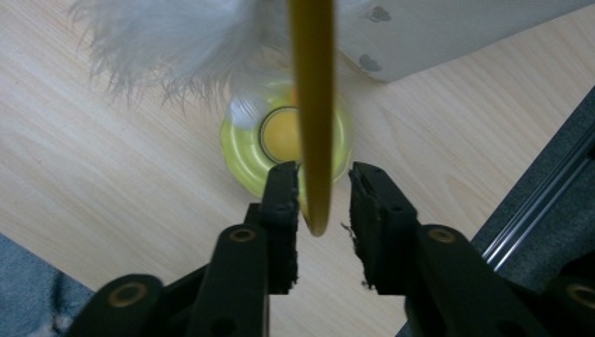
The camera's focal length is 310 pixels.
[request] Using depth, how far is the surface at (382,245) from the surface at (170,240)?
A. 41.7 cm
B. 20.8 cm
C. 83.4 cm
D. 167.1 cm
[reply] B.
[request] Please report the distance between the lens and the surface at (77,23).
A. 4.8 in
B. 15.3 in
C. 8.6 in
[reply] C.
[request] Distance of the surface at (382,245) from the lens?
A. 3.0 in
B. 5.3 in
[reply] A.
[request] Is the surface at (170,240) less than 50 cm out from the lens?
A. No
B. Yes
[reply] B.
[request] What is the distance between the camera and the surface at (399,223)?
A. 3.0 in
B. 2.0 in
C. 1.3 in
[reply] A.
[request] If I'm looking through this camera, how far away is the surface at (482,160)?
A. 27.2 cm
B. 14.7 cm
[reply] A.
